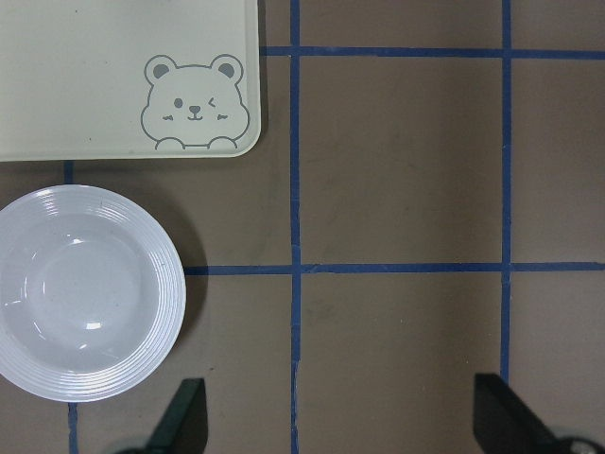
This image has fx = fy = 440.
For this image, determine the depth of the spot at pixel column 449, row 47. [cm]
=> Around 48.4 centimetres.
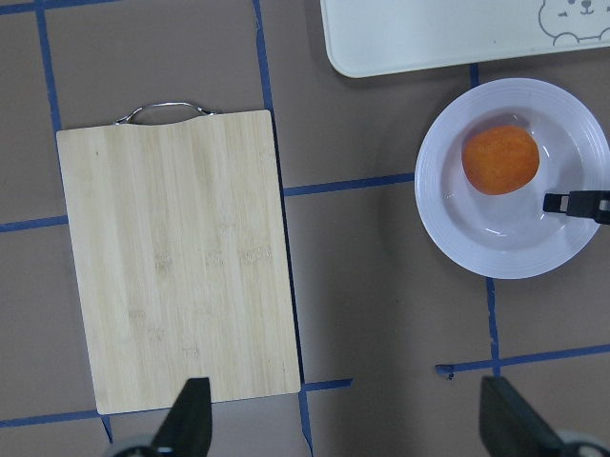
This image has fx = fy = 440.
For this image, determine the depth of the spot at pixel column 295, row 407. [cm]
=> Around 53.9 centimetres.
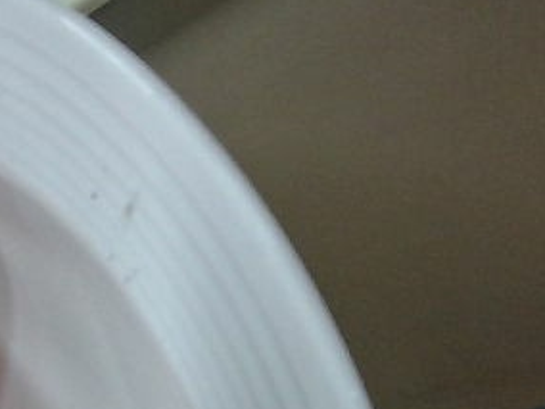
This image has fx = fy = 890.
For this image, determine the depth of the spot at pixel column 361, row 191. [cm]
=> Around 19.3 centimetres.
